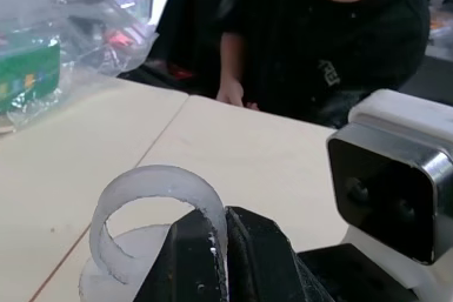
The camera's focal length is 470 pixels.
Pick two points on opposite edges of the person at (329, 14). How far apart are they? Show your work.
Real size ≈ 44.3 cm
Edges: (217, 11), (429, 17)
Size in pixels = sqrt((429 - 217)^2 + (17 - 11)^2) = 212 px
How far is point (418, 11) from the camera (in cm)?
85.6
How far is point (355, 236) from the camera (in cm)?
18.1
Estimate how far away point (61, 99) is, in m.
0.599
